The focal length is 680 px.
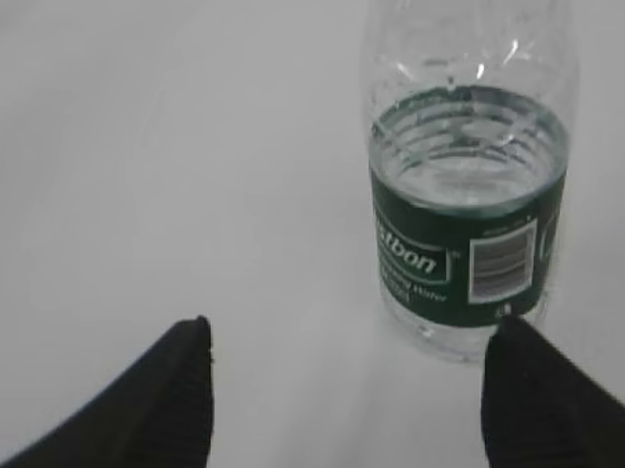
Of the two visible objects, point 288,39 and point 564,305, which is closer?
point 564,305

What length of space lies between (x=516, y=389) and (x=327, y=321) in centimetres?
16.1

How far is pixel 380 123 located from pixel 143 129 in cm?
21.6

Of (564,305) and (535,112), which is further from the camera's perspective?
(564,305)

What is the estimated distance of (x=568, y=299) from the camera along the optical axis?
247 mm

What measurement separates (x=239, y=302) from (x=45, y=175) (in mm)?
146

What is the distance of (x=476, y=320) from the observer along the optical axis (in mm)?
214

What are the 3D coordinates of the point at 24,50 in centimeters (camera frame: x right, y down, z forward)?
(-18.9, -12.1, 45.5)

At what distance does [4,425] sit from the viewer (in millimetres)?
248

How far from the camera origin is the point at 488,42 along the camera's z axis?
385 millimetres

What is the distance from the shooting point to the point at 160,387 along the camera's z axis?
0.308ft

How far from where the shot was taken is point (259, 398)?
0.24 metres

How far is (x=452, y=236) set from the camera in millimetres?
188

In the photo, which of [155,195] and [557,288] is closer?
[557,288]

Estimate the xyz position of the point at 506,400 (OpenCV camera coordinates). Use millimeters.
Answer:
(30, 25, 104)

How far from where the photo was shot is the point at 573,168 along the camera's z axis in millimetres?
297

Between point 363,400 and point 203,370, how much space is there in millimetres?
129

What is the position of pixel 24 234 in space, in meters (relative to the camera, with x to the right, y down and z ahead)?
(-0.131, 0.000, 0.321)

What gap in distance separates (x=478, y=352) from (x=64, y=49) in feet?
1.15

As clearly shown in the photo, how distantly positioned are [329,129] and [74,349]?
15.9 cm

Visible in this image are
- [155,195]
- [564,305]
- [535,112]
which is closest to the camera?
[535,112]

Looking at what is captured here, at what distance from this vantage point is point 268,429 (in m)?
0.23

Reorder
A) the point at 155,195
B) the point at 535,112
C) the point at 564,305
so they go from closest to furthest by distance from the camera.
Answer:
the point at 535,112 < the point at 564,305 < the point at 155,195
